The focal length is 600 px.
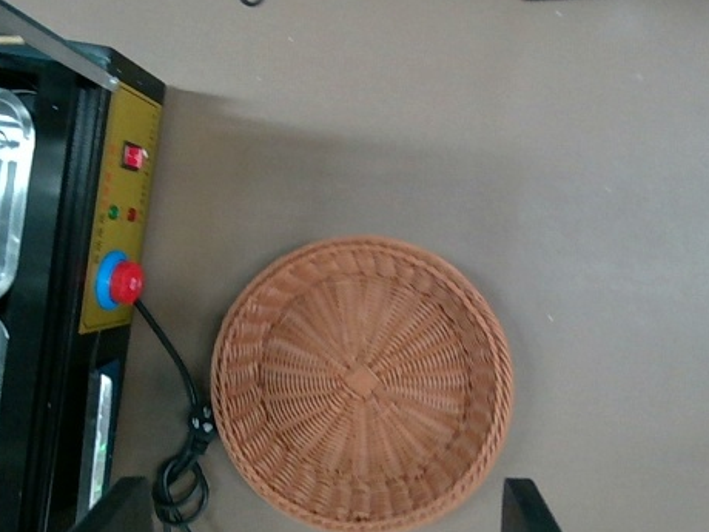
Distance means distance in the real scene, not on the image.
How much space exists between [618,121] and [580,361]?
24.4 centimetres

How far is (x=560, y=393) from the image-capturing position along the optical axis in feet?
1.972

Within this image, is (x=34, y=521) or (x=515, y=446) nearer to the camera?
(x=34, y=521)

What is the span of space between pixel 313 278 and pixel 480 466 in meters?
0.244

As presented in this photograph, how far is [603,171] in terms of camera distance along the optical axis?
23.40 inches

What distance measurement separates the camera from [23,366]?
1.724 ft

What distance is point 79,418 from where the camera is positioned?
557 mm

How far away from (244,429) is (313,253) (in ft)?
0.629

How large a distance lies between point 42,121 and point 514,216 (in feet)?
1.448

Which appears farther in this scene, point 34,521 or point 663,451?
point 663,451

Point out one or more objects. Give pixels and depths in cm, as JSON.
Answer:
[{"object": "bare basket", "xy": [361, 380], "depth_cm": 60.9}]

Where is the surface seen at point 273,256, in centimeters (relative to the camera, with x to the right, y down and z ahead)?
(-8.5, -0.9, 63.5)

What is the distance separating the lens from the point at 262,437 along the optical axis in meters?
0.610

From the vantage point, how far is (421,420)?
604 millimetres

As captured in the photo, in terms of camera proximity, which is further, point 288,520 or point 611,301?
point 288,520

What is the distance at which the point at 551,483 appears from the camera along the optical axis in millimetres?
603

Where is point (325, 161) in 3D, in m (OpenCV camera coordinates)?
(-0.029, -0.108, 0.628)

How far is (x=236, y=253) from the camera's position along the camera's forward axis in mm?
640
